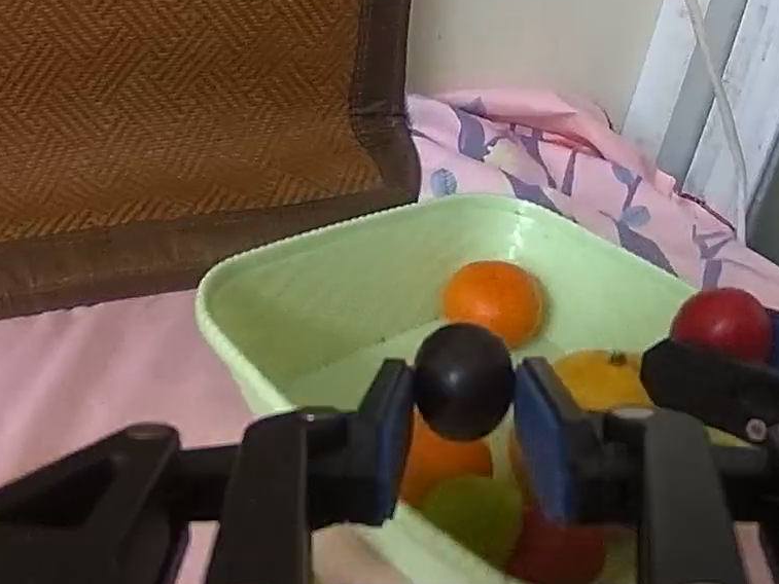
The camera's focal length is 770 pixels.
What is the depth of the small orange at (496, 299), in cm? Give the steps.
True span ≈ 4.2 cm
Endpoints: (450, 278), (541, 320)
Span in the image = √((541 − 450)² + (320 − 278)²) = 100 px
Distance from the camera = focal length × true span ÷ span in the image = 770 × 4.2 ÷ 100 = 32.3 cm
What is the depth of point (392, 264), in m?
0.317
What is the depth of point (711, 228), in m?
0.511
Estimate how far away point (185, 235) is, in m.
0.346
